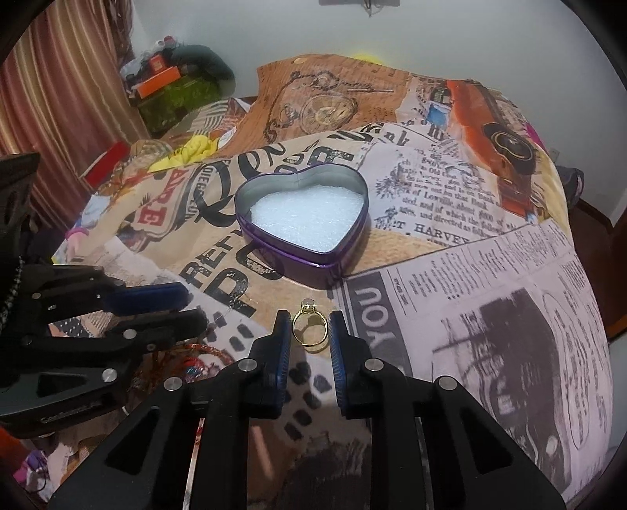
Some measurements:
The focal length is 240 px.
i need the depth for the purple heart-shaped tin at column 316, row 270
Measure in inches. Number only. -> 5.7
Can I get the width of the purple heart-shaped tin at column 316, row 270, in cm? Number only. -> 8.0
